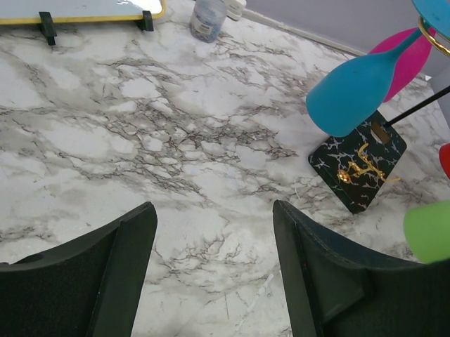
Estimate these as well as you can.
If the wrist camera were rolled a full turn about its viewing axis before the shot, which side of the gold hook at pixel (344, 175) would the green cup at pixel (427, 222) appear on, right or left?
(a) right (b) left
a
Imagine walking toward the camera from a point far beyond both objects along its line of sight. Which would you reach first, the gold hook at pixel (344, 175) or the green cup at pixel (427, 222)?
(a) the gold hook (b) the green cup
a
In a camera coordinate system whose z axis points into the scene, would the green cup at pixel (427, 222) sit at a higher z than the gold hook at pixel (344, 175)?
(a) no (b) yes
a
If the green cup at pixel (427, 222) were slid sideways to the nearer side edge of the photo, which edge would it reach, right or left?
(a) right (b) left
a
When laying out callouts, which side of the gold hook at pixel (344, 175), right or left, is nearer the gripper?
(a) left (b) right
a
